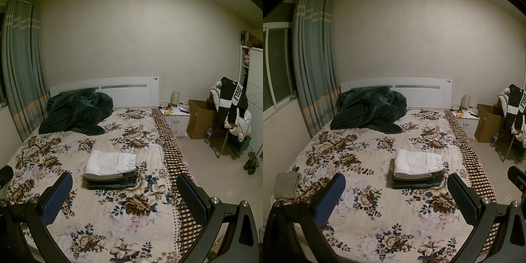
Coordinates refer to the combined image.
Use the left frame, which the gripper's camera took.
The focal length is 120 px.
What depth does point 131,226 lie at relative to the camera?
1.738 ft

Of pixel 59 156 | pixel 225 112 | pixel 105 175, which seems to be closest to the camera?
pixel 105 175

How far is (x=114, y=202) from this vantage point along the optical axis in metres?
0.662

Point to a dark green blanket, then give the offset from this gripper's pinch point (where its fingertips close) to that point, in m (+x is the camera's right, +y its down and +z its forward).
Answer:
(76,113), offset (-0.577, -0.242, 1.112)

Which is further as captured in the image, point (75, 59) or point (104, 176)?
point (75, 59)

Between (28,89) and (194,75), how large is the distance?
2.649m

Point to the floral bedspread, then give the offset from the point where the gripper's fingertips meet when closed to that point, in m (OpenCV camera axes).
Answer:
(104, 212), offset (-0.140, 0.424, 0.471)

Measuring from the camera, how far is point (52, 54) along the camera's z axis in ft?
4.797

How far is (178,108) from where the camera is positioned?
6.416ft

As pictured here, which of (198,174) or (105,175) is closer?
(105,175)

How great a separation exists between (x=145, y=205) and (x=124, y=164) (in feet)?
0.930

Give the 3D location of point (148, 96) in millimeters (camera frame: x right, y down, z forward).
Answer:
(273, -556, 1909)

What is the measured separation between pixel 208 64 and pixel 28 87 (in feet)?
9.655

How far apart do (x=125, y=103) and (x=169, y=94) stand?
29.73 inches

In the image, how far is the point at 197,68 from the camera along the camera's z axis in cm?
171.7

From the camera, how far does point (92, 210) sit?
1.979ft

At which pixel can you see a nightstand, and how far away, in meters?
[178,119], 1.817 meters

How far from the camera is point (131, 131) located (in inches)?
52.61

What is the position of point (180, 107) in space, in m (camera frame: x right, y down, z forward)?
(0.841, -0.409, 1.991)

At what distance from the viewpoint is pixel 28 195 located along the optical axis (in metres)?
0.595
